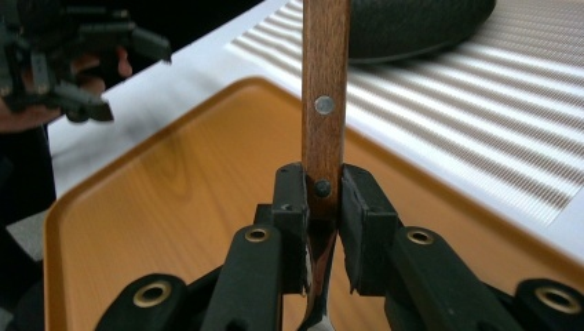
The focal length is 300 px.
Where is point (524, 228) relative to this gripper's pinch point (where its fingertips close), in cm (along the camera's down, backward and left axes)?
(2.9, -5.4, -12.2)

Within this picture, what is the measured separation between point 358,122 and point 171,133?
210 millimetres

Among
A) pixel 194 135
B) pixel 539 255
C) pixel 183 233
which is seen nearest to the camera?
pixel 539 255

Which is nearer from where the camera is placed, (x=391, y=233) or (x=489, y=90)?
(x=391, y=233)

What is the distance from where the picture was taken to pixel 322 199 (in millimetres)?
91

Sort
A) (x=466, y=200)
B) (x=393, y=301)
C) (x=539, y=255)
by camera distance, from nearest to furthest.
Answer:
(x=393, y=301), (x=539, y=255), (x=466, y=200)

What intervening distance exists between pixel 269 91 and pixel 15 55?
224mm

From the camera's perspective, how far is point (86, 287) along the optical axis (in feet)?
0.781

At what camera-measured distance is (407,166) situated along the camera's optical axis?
8.53 inches

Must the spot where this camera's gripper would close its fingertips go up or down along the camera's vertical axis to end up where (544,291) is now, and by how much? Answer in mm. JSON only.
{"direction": "down", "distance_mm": 16}

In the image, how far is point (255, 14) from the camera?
0.516 m

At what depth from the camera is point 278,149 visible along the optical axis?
0.276 m

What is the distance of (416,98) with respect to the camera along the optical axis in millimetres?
273

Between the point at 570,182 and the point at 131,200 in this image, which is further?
the point at 131,200

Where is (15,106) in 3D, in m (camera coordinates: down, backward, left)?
(-0.045, -0.231, 0.214)

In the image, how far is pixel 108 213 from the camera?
0.288 meters

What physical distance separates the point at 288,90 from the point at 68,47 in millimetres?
213

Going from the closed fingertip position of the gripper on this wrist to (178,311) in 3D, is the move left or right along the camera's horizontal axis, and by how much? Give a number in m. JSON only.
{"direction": "left", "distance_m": 0.028}

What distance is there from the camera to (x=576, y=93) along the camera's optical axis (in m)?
0.230

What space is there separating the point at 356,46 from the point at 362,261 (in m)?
0.315

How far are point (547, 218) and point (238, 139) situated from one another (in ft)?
0.812

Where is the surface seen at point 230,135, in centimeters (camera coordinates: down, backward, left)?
(-3.0, -31.0, 6.3)

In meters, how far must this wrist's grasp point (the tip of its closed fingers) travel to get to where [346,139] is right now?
0.154

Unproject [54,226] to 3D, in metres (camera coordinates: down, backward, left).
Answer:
(0.061, -0.291, 0.233)

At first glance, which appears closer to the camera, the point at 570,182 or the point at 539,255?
the point at 539,255

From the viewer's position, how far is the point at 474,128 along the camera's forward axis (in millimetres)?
234

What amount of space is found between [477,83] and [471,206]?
13.7 cm
